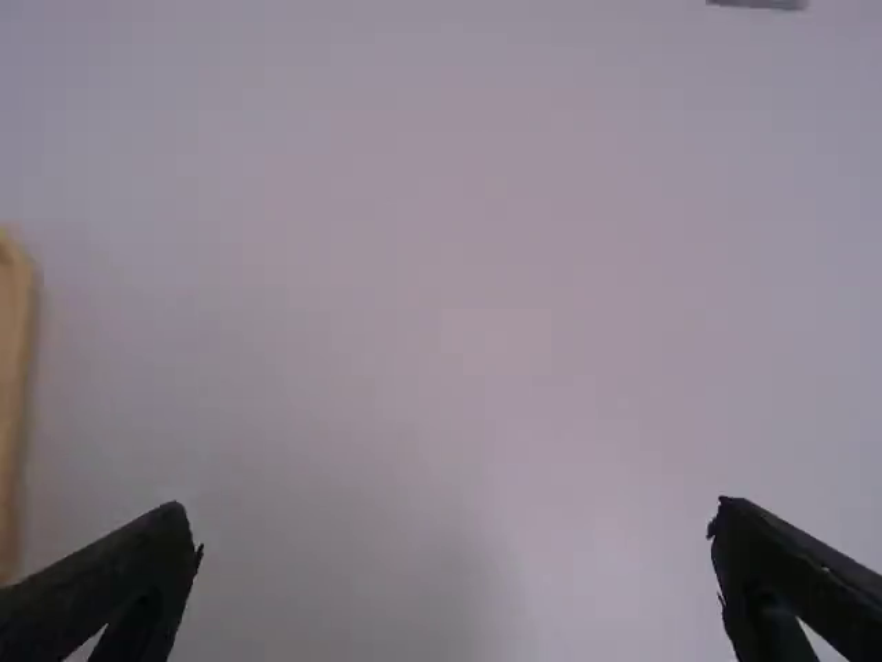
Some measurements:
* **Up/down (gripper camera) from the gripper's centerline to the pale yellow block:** up
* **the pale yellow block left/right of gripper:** left
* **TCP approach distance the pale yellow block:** 9.0 cm
